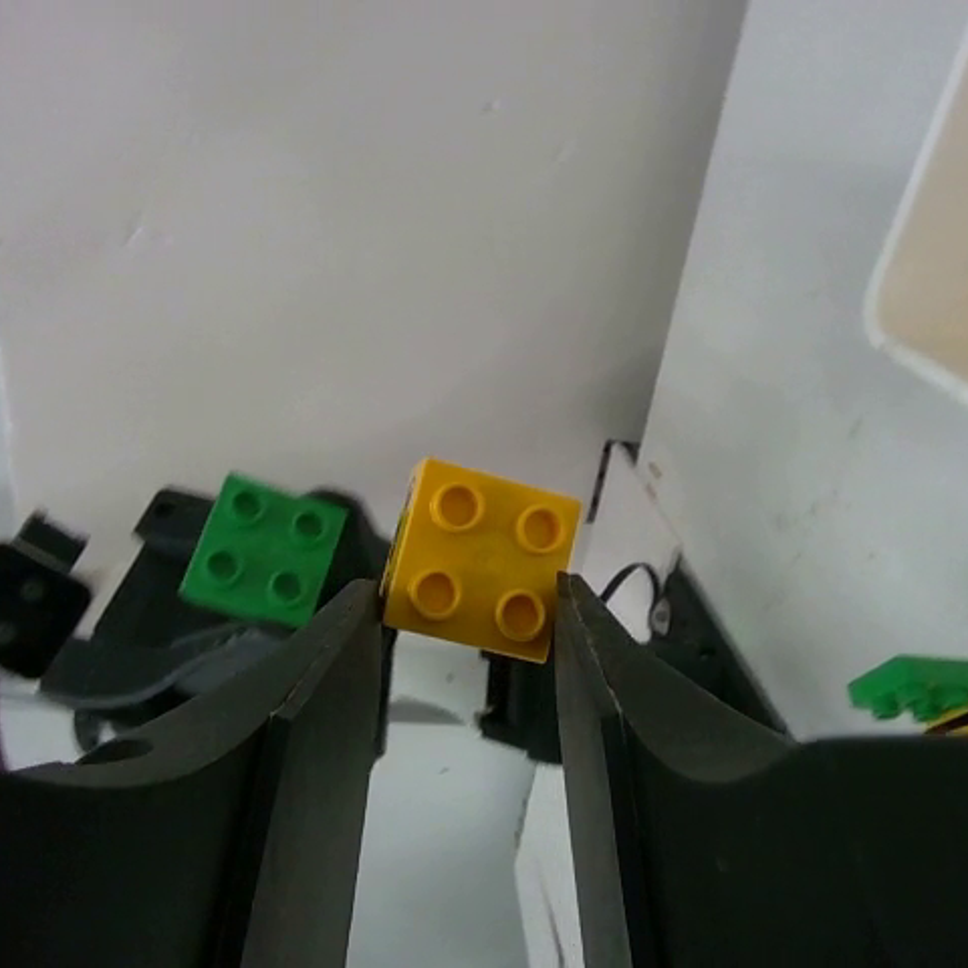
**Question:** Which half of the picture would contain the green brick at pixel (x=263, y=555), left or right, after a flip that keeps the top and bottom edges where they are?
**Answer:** right

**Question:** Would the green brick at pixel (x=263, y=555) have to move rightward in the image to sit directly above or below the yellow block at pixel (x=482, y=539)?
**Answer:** yes

